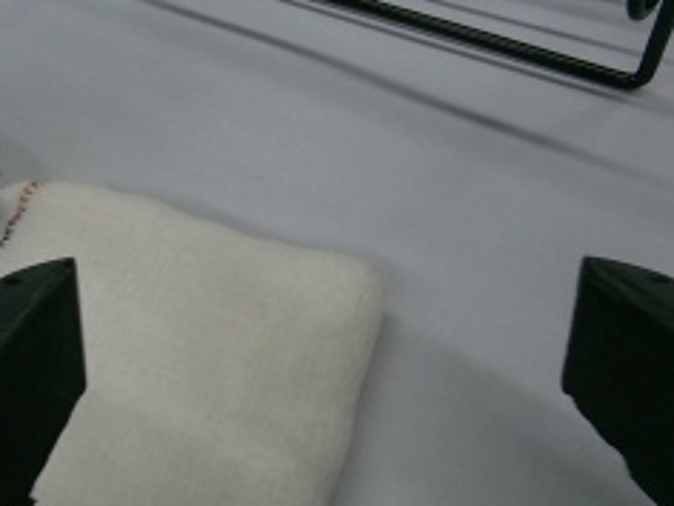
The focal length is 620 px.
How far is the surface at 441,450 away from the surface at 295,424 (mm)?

32mm

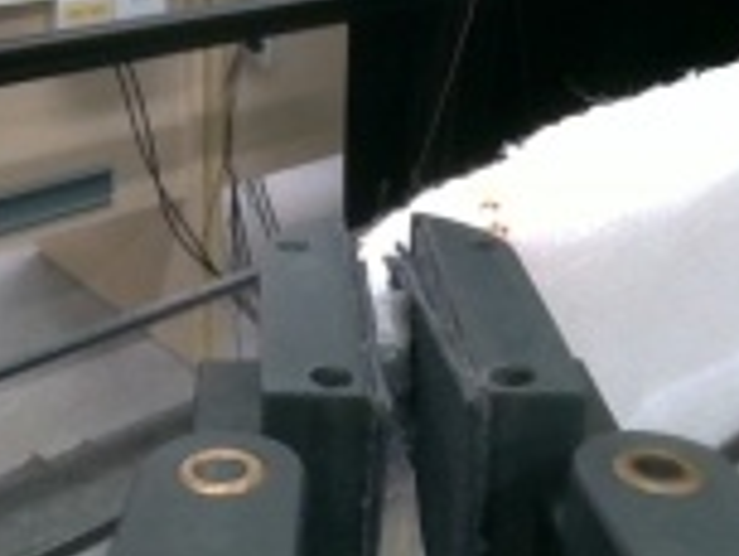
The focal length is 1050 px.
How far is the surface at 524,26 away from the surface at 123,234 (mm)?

791mm

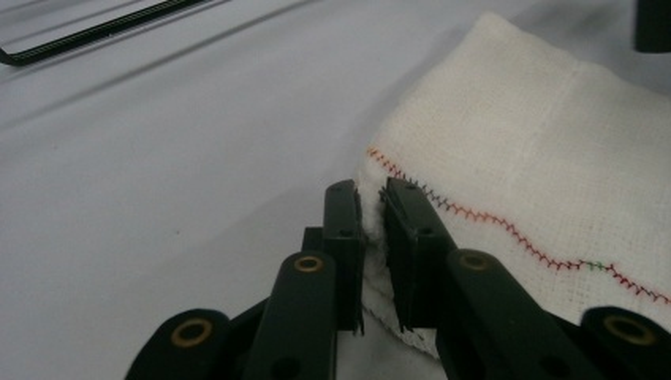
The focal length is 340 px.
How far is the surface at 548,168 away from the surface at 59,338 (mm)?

146mm

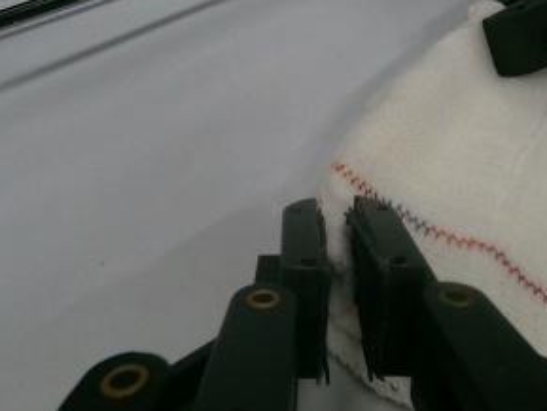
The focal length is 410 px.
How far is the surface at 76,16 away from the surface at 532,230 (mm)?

159mm

